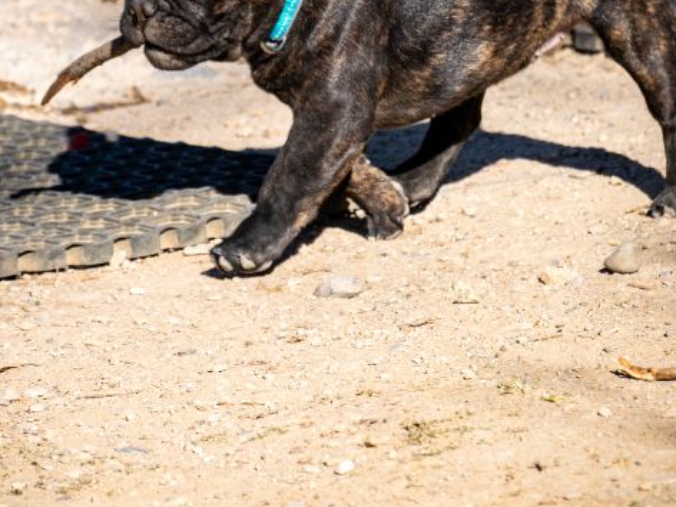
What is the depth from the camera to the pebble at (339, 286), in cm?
400.8
